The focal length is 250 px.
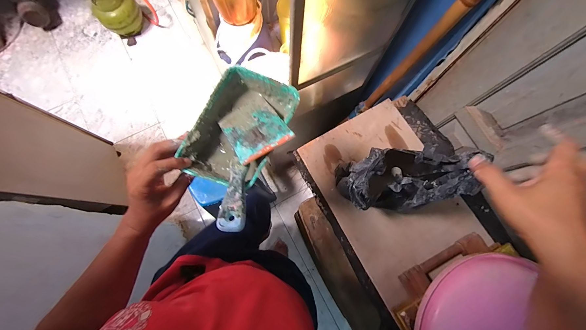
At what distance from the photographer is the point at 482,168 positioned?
0.952ft

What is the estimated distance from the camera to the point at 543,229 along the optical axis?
23.6cm

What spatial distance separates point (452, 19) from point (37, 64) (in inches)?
93.23

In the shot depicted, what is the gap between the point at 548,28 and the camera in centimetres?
39.7

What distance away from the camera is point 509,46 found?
45.8cm

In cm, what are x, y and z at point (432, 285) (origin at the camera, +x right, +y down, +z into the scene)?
(30.8, 26.5, 54.3)

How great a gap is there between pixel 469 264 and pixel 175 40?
80.71 inches

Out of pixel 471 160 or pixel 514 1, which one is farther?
pixel 514 1

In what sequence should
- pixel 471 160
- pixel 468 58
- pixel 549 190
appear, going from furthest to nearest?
pixel 468 58
pixel 471 160
pixel 549 190

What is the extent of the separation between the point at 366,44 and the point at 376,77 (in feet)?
0.81

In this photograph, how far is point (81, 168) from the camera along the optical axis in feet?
4.66

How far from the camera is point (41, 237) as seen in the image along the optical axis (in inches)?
23.20

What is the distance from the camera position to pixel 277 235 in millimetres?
1383

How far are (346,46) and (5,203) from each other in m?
0.86

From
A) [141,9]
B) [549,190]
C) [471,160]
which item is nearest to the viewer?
[549,190]

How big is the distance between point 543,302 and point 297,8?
1.611ft

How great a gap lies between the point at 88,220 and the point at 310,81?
2.592 feet

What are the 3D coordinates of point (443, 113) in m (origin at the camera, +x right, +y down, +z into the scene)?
(0.408, -0.138, 0.667)

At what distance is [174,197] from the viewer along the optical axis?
1.138 feet

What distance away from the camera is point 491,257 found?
1.787 feet

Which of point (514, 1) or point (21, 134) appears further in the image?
point (21, 134)

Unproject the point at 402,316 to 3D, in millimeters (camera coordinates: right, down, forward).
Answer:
(243, 334, 545)

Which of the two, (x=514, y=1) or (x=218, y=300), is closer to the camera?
(x=218, y=300)
